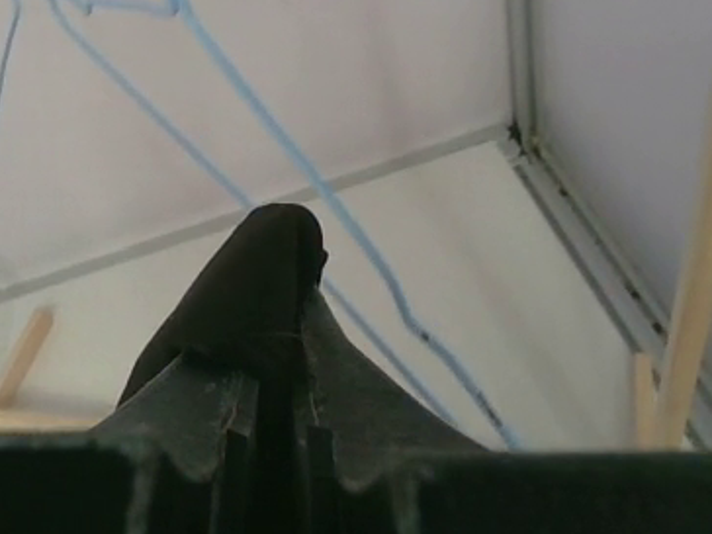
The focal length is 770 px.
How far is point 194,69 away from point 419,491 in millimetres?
748

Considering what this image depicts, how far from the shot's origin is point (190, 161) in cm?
82.1

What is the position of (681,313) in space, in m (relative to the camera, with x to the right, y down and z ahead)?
(0.148, 0.021, 0.367)

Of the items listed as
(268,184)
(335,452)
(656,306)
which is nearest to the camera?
(335,452)

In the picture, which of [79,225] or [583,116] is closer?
[583,116]

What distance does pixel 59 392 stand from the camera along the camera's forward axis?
29.90 inches

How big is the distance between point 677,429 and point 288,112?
510 mm

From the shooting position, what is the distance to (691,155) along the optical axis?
1.913 ft

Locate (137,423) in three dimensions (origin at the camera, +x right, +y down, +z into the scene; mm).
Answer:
(-23, 16, 80)

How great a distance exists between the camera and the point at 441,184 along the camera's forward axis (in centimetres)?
84.9

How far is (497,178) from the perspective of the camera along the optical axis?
0.84 meters

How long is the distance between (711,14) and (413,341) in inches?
14.45

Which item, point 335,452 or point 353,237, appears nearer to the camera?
point 335,452

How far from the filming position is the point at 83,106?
73.5 cm

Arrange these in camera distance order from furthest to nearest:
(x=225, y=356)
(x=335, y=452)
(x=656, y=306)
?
(x=656, y=306), (x=225, y=356), (x=335, y=452)

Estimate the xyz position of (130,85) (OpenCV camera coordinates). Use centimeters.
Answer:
(-22.0, -17.7, 71.7)

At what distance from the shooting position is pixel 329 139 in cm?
85.2

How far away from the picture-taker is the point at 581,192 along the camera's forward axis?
0.80 metres

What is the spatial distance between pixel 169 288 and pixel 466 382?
13.32 inches

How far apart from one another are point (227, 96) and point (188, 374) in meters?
0.71

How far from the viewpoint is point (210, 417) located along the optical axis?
0.271 ft

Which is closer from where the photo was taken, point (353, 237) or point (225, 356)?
point (225, 356)

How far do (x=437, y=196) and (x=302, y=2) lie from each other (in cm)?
25.5
